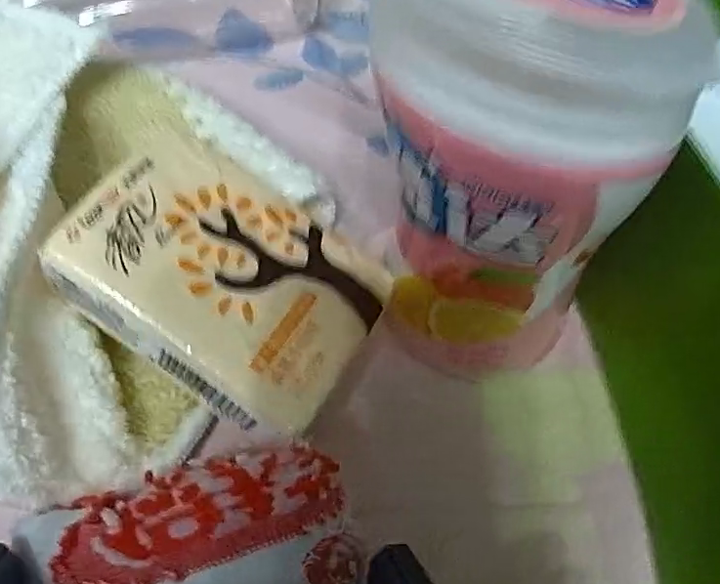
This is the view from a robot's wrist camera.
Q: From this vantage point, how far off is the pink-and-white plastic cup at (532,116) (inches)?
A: The depth is 3.5 inches.
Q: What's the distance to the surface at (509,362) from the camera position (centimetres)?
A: 15.8 centimetres, roughly.
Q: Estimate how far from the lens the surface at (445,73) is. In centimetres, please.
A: Somewhere near 9.0 centimetres.
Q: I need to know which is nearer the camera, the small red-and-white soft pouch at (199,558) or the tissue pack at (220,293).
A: The small red-and-white soft pouch sits closer.
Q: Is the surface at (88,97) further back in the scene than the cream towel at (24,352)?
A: Yes.
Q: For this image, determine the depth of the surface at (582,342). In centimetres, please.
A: Roughly 16.9 centimetres from the viewpoint.
